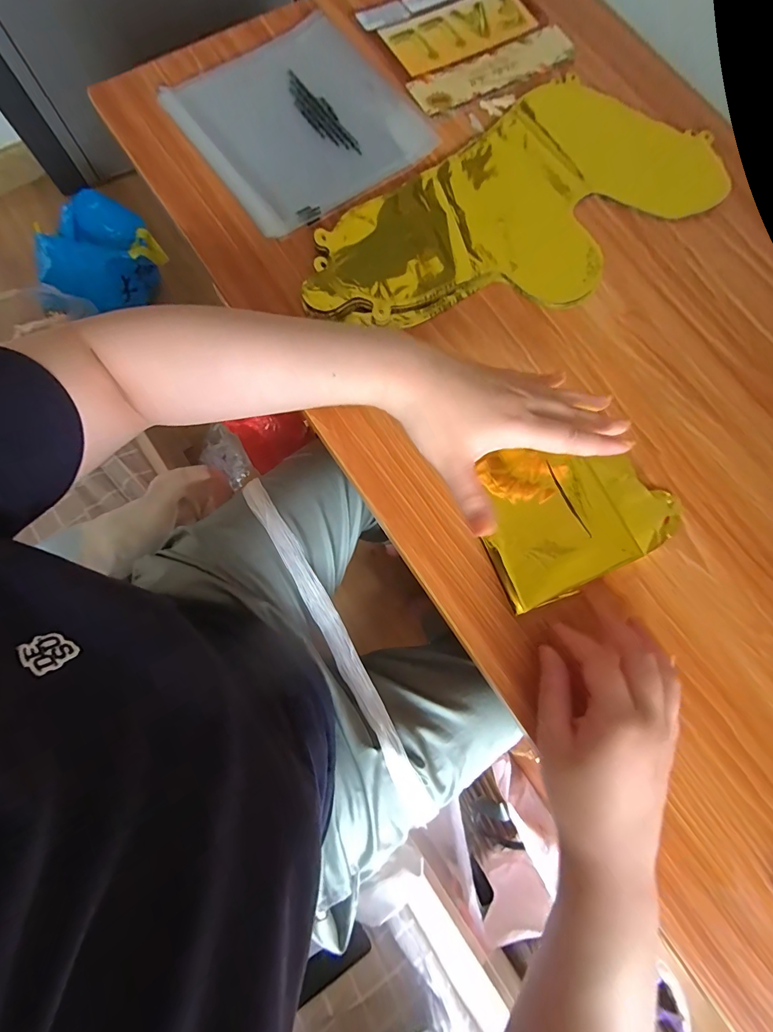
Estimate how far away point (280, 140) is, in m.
0.401
